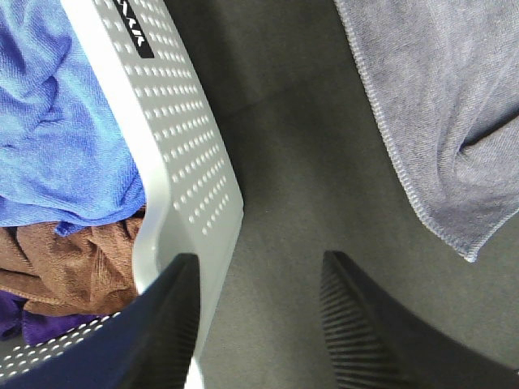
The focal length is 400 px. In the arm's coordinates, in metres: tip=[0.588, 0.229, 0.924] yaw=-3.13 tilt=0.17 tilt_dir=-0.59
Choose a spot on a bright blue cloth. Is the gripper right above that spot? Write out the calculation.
Bright blue cloth: at (69, 173)
Where the gripper would land: (289, 153)
Offset right in the image: about -0.140 m
Offset up in the image: about -0.008 m
Image right, in the arm's axes = (cos(yaw), sin(yaw)) = (cos(-3.13), sin(-3.13)) = (-1.000, -0.012)
Image up, in the arm's axes = (-sin(yaw), cos(yaw)) = (0.012, -1.000)
Move = offset right * image right + offset up * image up = -0.140 * (-1.000, -0.012) + (-0.008) * (0.012, -1.000) = (0.140, 0.010) m
Target = tip + move = (0.588, 0.229) + (0.140, 0.010) = (0.728, 0.239) m
Distance to move = sqrt(0.140^2 + 0.010^2) = 0.140 m
Lined up (within 0.02 m)? 0.140 >= 0.02, so no
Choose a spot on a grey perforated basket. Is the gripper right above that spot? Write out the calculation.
Grey perforated basket: at (135, 52)
Where the gripper would land: (289, 153)
Offset right in the image: about -0.063 m
Offset up in the image: about 0.068 m
Image right, in the arm's axes = (cos(yaw), sin(yaw)) = (cos(-3.13), sin(-3.13)) = (-1.000, -0.012)
Image up, in the arm's axes = (-sin(yaw), cos(yaw)) = (0.012, -1.000)
Move = offset right * image right + offset up * image up = -0.063 * (-1.000, -0.012) + 0.068 * (0.012, -1.000) = (0.064, -0.067) m
Target = tip + move = (0.588, 0.229) + (0.064, -0.067) = (0.652, 0.162) m
Distance to move = sqrt(0.064^2 + (-0.067)^2) = 0.093 m
Lined up (within 0.02 m)? 0.093 >= 0.02, so no
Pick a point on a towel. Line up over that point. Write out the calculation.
Towel: at (436, 61)
Where the gripper would land: (289, 153)
Offset right in the image: about 0.098 m
Offset up in the image: about 0.070 m
Image right, in the arm's axes = (cos(yaw), sin(yaw)) = (cos(-3.13), sin(-3.13)) = (-1.000, -0.012)
Image up, in the arm's axes = (-sin(yaw), cos(yaw)) = (0.012, -1.000)
Move = offset right * image right + offset up * image up = 0.098 * (-1.000, -0.012) + 0.070 * (0.012, -1.000) = (-0.097, -0.071) m
Target = tip + move = (0.588, 0.229) + (-0.097, -0.071) = (0.491, 0.158) m
Distance to move = sqrt((-0.097)^2 + (-0.071)^2) = 0.120 m
Lined up before moving (within 0.02 m)? 0.120 >= 0.02, so no
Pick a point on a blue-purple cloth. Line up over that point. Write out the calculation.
Blue-purple cloth: at (38, 328)
Where the gripper would land: (289, 153)
Offset right in the image: about -0.172 m
Offset up in the image: about -0.125 m
Image right, in the arm's axes = (cos(yaw), sin(yaw)) = (cos(-3.13), sin(-3.13)) = (-1.000, -0.012)
Image up, in the arm's axes = (-sin(yaw), cos(yaw)) = (0.012, -1.000)
Move = offset right * image right + offset up * image up = -0.172 * (-1.000, -0.012) + (-0.125) * (0.012, -1.000) = (0.170, 0.127) m
Target = tip + move = (0.588, 0.229) + (0.170, 0.127) = (0.758, 0.356) m
Distance to move = sqrt(0.170^2 + 0.127^2) = 0.212 m
Lined up before moving (within 0.02 m)? 0.212 >= 0.02, so no
